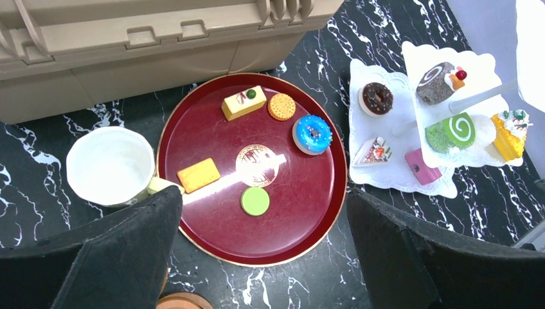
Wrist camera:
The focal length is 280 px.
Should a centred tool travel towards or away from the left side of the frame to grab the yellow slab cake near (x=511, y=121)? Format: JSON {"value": "away from"}
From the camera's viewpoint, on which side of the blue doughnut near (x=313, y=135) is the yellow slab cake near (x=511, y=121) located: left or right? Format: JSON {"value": "right"}
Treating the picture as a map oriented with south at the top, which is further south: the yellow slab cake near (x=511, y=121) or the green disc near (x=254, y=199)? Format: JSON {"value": "the yellow slab cake"}
